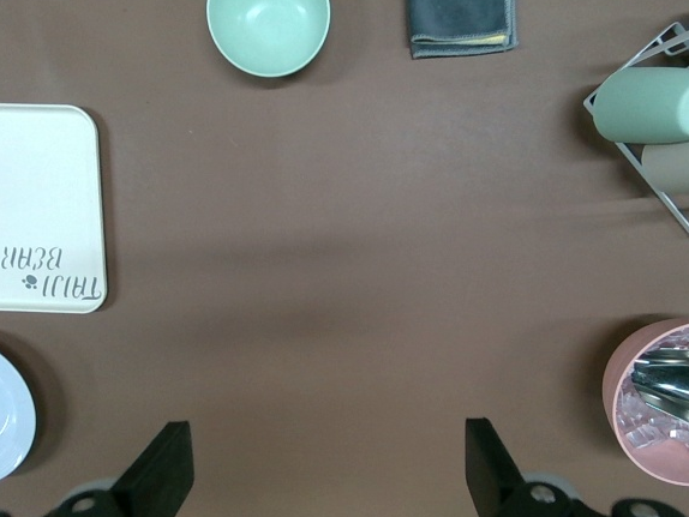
(1) I'd like the distance from the camera to the spot at pixel (592, 48).
Solution: 20.9 in
(2) Estimate the camera's range to the spot at pixel (490, 150).
Solution: 21.9 in
(3) Given the spot at pixel (673, 96) and the spot at pixel (180, 86), return the one closer to the camera.
Solution: The spot at pixel (673, 96)
(4) Compared with the spot at pixel (435, 494), is the spot at pixel (545, 121) closer to the camera? (Y/N)
Solution: Y
(5) Estimate depth: the spot at pixel (107, 0).
Solution: 22.2 in
